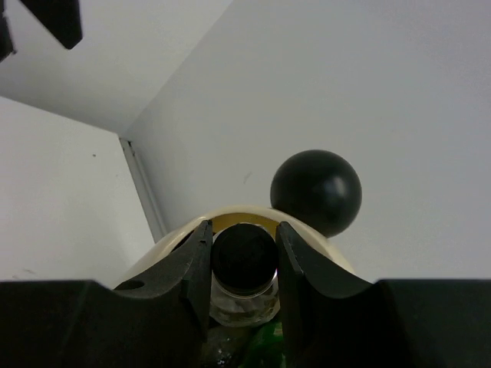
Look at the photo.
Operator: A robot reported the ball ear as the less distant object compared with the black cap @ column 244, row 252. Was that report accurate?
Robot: no
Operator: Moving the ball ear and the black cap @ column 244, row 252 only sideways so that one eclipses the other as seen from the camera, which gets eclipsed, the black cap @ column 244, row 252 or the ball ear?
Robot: the ball ear
